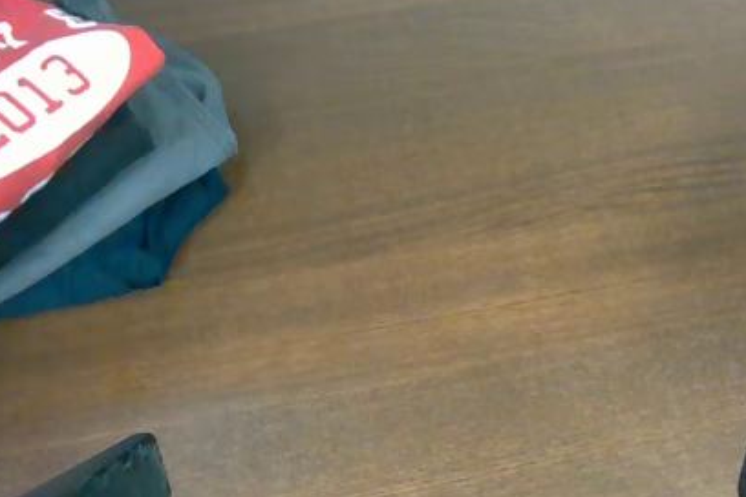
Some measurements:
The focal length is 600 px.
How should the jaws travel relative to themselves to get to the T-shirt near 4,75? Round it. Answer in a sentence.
Along the gripper's own axes, the T-shirt near 4,75 is offset from the fingertips by 11 inches left, 1 inch up and 11 inches forward.

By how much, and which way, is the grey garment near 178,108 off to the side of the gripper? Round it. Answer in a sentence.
The left/right displacement of the grey garment near 178,108 relative to the tool tip is 8 inches left.

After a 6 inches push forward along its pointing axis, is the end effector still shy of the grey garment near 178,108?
yes

